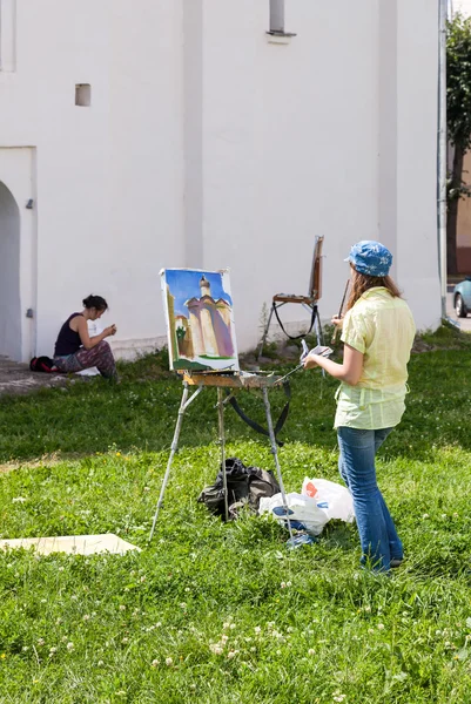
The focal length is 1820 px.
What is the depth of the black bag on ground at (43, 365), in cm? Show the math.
Opposite edges: (29, 367), (57, 369)
Physical size: about 32.6 cm
Size in the image = sqrt((57 - 29)^2 + (369 - 367)^2) = 28 px
Depth = focal length * physical size / size in the image = 1820 * 32.6 / 28 = 2119.0 cm
